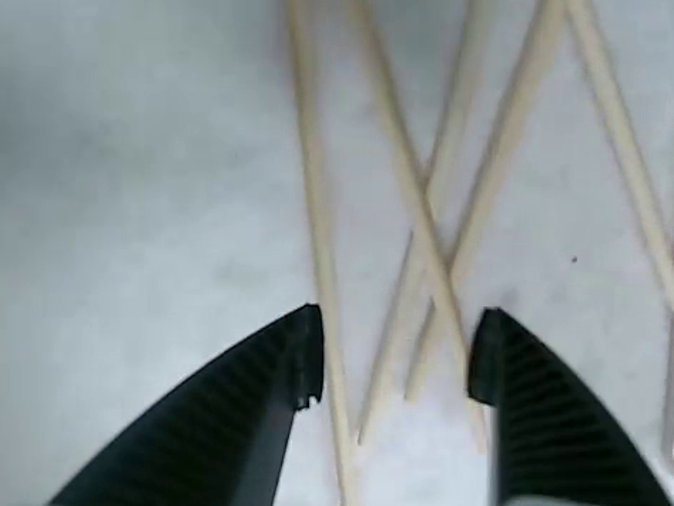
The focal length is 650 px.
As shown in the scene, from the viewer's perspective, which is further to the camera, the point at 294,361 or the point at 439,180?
the point at 439,180

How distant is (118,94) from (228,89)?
0.028 metres

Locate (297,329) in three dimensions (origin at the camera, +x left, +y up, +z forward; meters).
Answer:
(0.008, -0.015, 0.128)

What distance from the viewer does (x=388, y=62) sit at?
17.9 cm

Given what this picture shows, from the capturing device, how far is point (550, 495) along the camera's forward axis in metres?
0.084

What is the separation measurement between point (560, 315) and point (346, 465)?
8.3cm

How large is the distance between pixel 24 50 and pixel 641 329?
0.198 m

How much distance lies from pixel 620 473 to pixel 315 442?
0.128 meters

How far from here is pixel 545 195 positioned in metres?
0.195

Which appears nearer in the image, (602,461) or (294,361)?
(602,461)

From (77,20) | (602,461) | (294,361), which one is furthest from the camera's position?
(77,20)

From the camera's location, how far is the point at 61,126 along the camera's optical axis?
0.170 meters

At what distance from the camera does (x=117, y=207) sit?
17.7cm

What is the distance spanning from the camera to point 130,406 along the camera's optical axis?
19.1cm

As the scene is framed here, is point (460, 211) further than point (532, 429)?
Yes

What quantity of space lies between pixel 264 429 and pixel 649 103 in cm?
15.6

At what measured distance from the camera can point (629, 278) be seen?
20.4 centimetres

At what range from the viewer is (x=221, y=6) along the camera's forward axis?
0.169 metres

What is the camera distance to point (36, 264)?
0.582 feet

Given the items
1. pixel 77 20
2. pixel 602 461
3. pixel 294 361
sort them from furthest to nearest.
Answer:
pixel 77 20 > pixel 294 361 > pixel 602 461

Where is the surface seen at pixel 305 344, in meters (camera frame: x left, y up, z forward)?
(0.006, -0.018, 0.126)

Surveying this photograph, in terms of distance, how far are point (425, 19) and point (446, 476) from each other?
0.469 ft

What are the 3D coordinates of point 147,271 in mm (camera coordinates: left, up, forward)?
(53, -5, 182)
